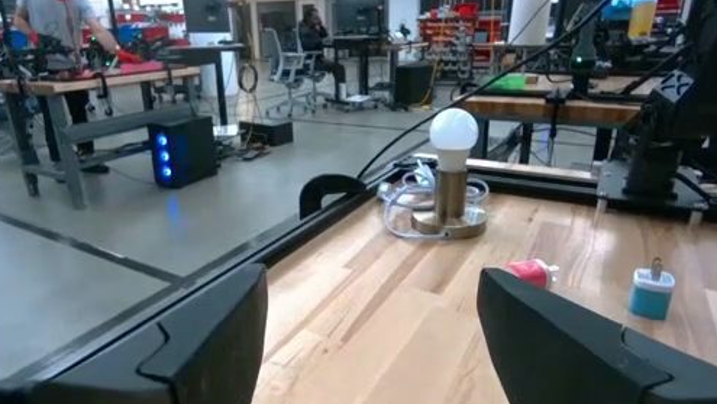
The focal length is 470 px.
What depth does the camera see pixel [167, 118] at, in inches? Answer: 127.4 inches
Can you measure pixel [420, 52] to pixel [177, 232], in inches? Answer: 124.7 inches
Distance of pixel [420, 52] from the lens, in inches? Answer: 184.2 inches
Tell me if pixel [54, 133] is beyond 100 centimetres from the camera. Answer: yes
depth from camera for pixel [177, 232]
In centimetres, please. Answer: 246.0 centimetres
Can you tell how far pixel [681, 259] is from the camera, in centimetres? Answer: 53.1 centimetres
